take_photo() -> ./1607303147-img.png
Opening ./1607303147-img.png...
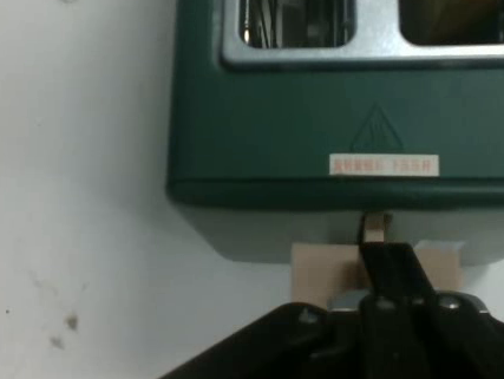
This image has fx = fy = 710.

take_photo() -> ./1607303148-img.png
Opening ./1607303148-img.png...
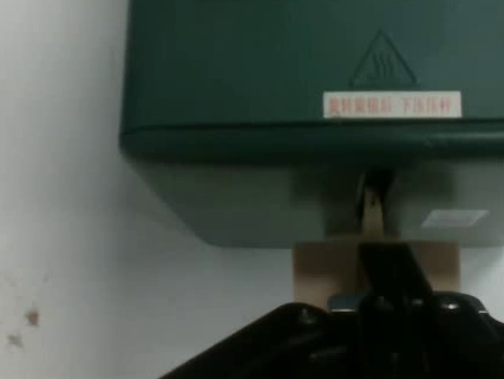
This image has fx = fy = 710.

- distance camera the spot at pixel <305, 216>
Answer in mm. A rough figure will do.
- 239 millimeters
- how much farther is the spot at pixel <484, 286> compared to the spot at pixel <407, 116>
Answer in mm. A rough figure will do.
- 159 millimeters
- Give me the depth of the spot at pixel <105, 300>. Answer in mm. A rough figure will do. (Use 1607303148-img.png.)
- 335 millimeters
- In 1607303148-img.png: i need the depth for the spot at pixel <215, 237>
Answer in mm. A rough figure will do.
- 300 millimeters
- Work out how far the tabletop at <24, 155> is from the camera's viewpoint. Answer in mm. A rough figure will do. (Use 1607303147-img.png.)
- 402 millimeters
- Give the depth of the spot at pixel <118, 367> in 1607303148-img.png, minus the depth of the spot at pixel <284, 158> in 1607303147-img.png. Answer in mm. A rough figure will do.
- 121 millimeters
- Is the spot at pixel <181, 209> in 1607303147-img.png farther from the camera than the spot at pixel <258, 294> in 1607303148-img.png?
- nope
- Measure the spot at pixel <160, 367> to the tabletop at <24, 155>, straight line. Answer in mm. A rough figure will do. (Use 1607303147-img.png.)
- 139 millimeters
